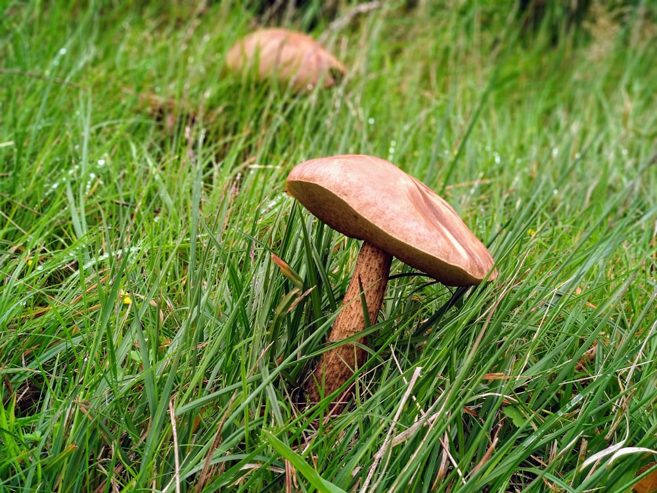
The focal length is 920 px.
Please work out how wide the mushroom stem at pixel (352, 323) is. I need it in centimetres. approx. 2.1 cm
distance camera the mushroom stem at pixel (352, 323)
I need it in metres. approx. 0.505 m
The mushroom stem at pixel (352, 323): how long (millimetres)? approx. 90 mm
